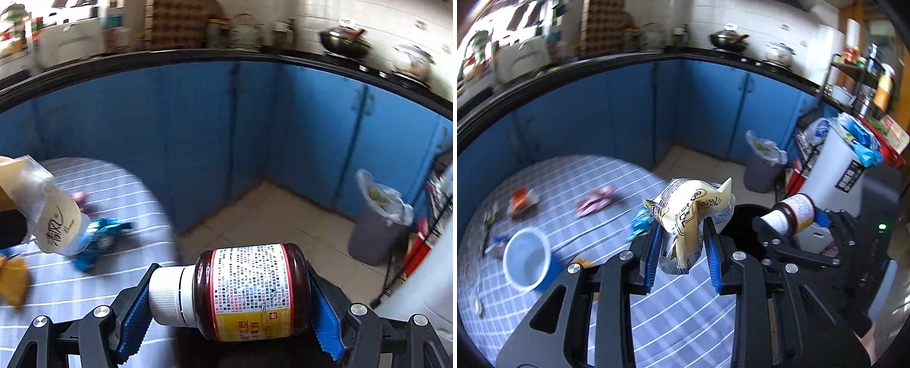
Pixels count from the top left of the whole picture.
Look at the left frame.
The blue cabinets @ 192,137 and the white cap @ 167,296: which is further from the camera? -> The blue cabinets
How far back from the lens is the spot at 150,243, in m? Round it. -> 0.23 m
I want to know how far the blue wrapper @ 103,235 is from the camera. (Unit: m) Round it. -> 0.21 m
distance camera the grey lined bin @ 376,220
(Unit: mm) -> 806 mm
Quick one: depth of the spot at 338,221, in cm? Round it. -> 117 cm
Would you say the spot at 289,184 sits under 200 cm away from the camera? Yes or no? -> Yes
